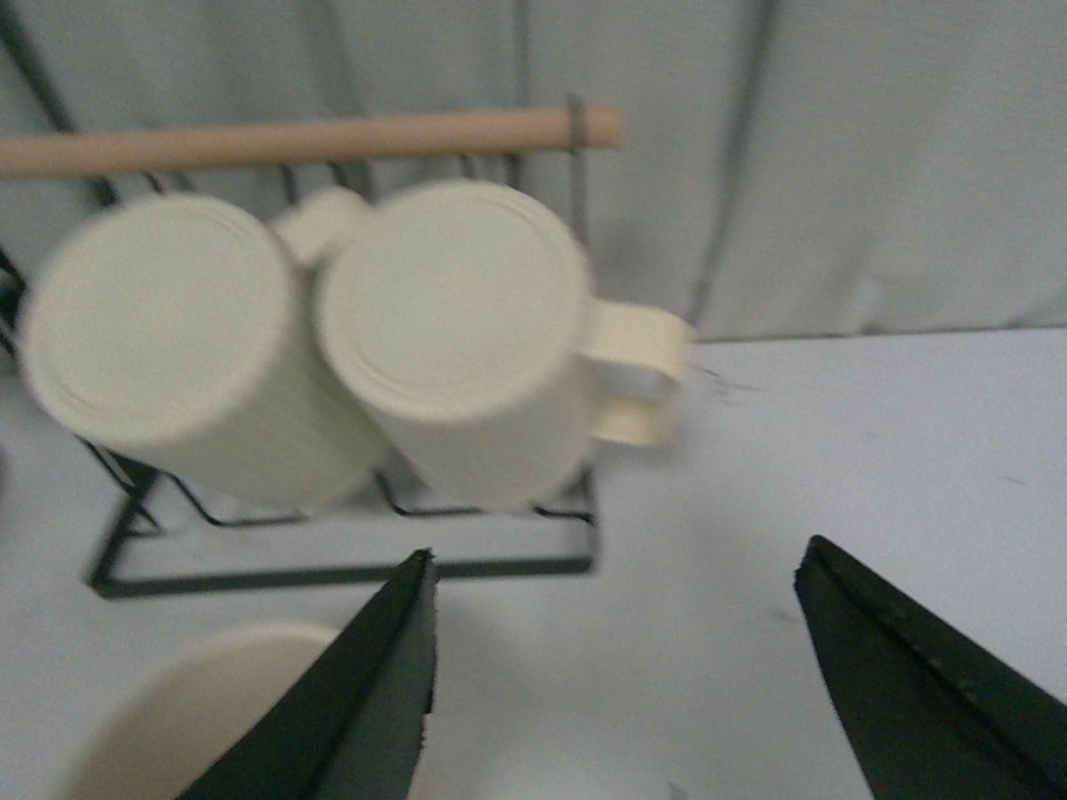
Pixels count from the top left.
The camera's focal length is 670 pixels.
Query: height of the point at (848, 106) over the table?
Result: ~16.6 centimeters
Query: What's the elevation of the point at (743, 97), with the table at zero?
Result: ~17.1 centimeters
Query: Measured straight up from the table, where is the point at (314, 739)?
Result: ~20.8 centimeters
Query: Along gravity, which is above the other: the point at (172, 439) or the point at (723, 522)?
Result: the point at (172, 439)
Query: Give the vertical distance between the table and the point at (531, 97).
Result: ~18.0 centimeters
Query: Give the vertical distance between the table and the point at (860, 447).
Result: ~0.0 centimeters
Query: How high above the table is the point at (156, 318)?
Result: ~16.9 centimeters
